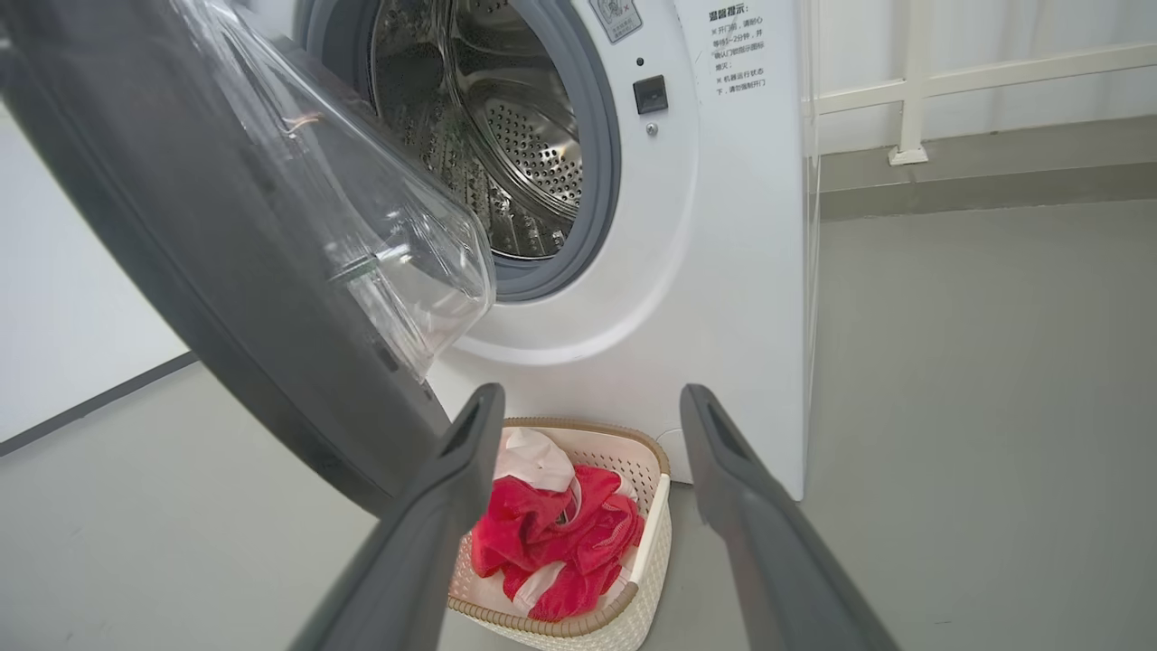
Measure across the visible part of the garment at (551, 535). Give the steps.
Physical span: about 17.3 cm
Opposite edges: (513, 600), (593, 468)
Span in the image = sqrt((593 - 513)^2 + (600 - 468)^2) = 154 px
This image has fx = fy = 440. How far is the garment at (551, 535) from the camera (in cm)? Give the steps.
Distance from the camera = focal length * physical span / span in the image = 440 * 17.3 / 154 = 49.4 cm
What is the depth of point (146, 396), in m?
1.563
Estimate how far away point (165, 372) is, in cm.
168.9
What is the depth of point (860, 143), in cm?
107.5
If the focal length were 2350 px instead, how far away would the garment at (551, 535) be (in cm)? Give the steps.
Distance from the camera = focal length * physical span / span in the image = 2350 * 17.3 / 154 = 264.0 cm
